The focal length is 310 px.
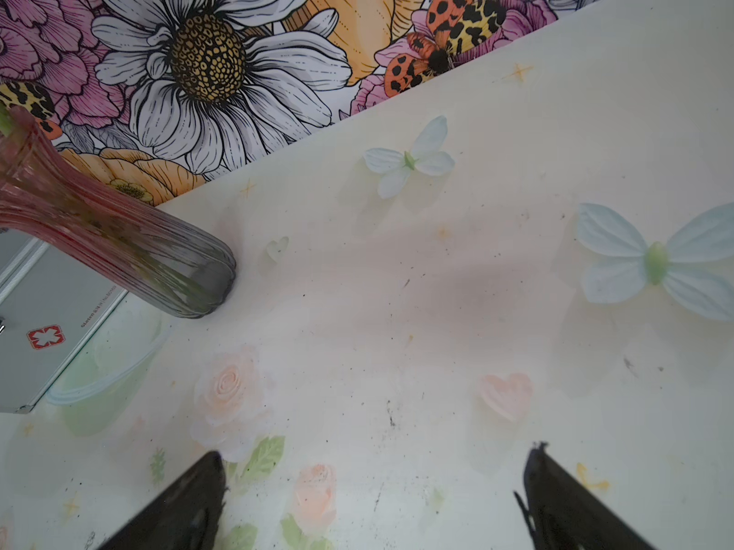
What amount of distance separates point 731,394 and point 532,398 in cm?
10.7

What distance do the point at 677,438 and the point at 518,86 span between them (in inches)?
12.66

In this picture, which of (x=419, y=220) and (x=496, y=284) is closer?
(x=496, y=284)

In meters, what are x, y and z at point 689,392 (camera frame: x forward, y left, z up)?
(0.184, -0.199, -0.068)

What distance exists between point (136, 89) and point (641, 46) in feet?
1.847

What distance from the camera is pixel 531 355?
0.227m

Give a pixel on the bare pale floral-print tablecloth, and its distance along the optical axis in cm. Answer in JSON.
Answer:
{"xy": [416, 310], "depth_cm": 27.9}

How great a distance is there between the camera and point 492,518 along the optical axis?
0.198m

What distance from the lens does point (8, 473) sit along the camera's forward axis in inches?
17.08

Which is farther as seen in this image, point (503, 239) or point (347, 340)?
point (347, 340)

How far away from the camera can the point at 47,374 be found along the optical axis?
0.467m

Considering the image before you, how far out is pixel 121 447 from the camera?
363mm

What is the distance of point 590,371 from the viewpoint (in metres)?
0.208

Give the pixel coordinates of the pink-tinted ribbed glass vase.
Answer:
(97, 239)

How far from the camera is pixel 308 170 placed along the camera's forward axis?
1.394 feet

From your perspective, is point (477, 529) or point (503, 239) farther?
point (503, 239)

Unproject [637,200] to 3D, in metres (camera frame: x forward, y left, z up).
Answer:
(0.241, -0.213, 0.055)

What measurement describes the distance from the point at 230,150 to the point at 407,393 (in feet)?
1.429

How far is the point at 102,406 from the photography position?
40.7 cm
